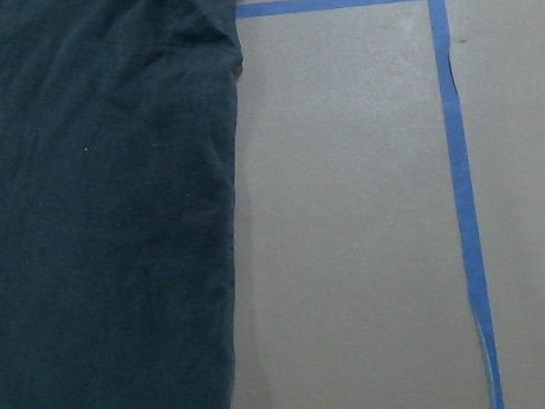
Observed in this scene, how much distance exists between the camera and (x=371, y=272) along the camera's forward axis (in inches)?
11.21

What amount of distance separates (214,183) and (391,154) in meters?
0.101

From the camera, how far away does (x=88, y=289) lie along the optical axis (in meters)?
0.296

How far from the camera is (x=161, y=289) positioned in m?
0.291

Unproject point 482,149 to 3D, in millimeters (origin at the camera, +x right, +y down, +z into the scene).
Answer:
(115, -30, 303)

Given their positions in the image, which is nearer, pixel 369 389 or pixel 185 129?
pixel 369 389

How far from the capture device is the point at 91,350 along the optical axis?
0.283 m

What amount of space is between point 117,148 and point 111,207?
3.8 centimetres

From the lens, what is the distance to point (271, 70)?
338 millimetres

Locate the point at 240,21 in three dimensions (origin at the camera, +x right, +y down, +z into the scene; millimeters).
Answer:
(-20, -116, 355)

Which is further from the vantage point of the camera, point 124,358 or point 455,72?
point 455,72

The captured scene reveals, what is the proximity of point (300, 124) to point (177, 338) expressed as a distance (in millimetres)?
140

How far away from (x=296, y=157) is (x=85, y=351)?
156 millimetres

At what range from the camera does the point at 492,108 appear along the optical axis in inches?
12.25

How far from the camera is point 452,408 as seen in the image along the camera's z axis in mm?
257

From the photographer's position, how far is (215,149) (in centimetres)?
31.6

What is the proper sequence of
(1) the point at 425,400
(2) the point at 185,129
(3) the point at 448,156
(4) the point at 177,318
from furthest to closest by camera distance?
(2) the point at 185,129 → (3) the point at 448,156 → (4) the point at 177,318 → (1) the point at 425,400

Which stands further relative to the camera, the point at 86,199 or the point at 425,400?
the point at 86,199

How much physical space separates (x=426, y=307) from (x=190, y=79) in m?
0.190

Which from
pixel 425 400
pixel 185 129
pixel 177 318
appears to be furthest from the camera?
pixel 185 129

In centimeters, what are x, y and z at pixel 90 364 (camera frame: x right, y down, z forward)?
(-9.5, 8.3, 28.0)

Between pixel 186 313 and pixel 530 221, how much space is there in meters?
0.186

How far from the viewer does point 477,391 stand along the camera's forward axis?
259mm
